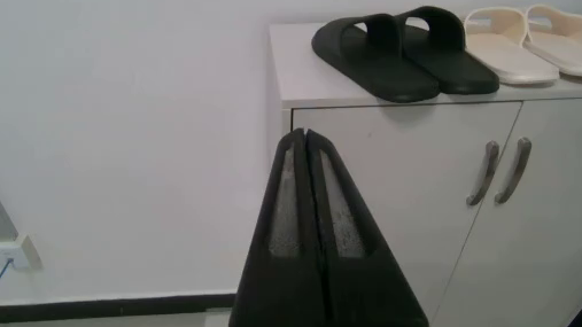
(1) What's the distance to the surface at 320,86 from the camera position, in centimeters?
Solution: 38.3 cm.
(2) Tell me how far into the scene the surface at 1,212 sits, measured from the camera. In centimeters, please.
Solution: 73.6 cm.
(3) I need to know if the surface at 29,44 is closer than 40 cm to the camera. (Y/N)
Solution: N.
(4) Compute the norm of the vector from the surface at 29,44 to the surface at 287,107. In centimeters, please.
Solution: 47.8 cm.
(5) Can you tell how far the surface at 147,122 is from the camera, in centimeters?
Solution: 66.6 cm.
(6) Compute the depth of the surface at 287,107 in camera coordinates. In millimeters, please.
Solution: 360 mm.
